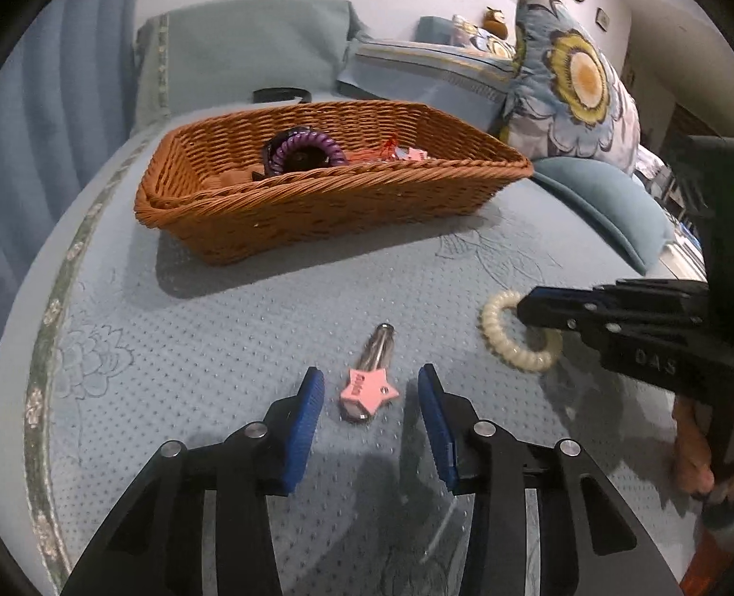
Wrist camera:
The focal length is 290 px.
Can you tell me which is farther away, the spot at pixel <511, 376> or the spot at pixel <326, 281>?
the spot at pixel <326, 281>
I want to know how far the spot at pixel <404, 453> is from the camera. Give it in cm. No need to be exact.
11 cm
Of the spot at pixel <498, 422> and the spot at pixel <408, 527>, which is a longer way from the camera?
the spot at pixel <498, 422>
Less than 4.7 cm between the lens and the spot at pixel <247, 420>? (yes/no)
no
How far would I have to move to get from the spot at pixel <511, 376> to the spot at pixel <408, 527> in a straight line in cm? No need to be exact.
9 cm
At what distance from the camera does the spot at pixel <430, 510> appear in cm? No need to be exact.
9 cm
